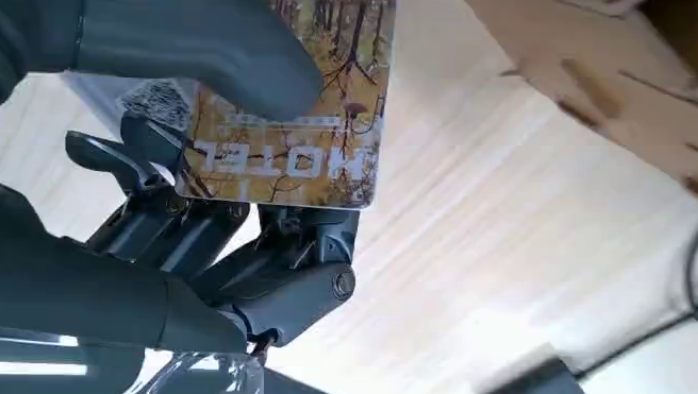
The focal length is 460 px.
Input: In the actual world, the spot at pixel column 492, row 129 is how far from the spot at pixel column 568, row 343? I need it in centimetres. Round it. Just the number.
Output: 20
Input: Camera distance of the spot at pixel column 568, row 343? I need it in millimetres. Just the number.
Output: 349
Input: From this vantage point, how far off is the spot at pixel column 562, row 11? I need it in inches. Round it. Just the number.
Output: 5
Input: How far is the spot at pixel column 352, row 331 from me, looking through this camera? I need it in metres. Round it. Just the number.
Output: 0.29
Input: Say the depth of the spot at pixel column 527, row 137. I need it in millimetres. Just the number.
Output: 240
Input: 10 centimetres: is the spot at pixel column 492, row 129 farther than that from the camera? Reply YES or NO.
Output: YES
